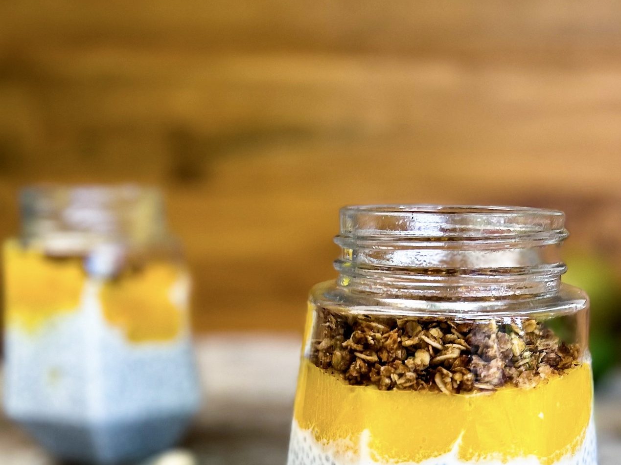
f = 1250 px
- Guess how far the glass jar at (444, 423) is from the lens. Report lengths in centimetres. Leave out the unit.
= 30.6
- What distance is the spot at pixel (490, 377) from the camera at (centimetres)? Leave out the unit.
= 30.6
- How far apart, point to point, are the jar neck at (449, 252) and the mango puree layer at (448, 418) (centimetres)? Leave out the unit.
= 4.3
- Distance between the glass jar at (444, 423) and the spot at pixel (490, 377) please
Report lengths in centimetres. Leave out the unit.
= 1.6
- From the camera, how far is the jar neck at (449, 252) (centimetres)? Leave out the unit.
= 31.7
- Tell which is farther away: the spot at pixel (78, 449) or the mango puree layer at (448, 418).
= spot at pixel (78, 449)
